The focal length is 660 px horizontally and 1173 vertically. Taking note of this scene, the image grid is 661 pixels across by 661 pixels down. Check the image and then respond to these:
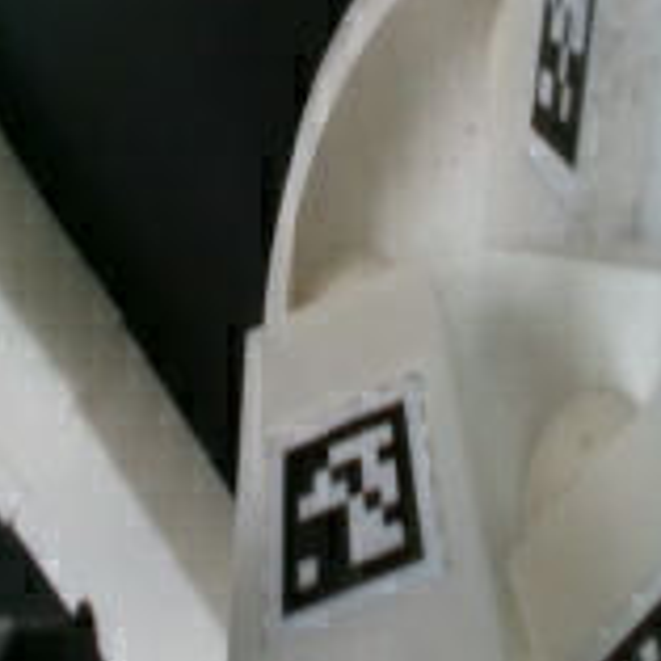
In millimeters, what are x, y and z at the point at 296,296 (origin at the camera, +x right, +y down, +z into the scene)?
(-6, -4, 127)

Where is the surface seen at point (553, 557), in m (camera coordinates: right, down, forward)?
(0.042, 0.024, 0.125)

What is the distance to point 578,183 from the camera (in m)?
0.07

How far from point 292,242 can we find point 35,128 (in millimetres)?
66

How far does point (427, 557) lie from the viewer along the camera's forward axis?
8.7cm

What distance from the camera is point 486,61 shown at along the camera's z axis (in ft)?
0.43

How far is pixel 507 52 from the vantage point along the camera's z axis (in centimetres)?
11.5

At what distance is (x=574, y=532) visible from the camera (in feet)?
0.41

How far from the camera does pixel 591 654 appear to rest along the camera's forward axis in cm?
11.3

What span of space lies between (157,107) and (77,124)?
0.71 inches

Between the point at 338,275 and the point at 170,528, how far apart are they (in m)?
0.04

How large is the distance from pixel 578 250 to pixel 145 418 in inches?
3.86

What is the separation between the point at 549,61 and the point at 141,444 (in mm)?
91

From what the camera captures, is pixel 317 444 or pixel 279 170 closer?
pixel 317 444

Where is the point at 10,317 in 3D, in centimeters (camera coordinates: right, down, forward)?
(-5.9, -0.1, 12.4)

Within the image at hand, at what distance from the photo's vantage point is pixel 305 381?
113 mm

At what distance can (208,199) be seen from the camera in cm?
15.1

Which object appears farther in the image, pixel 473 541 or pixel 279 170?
pixel 279 170

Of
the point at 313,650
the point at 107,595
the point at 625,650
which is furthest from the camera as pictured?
the point at 107,595

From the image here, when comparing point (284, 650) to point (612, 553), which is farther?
point (612, 553)

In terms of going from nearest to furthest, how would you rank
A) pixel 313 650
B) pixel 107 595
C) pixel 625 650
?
pixel 313 650 → pixel 625 650 → pixel 107 595

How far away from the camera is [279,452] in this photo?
0.11m

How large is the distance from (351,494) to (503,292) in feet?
0.20
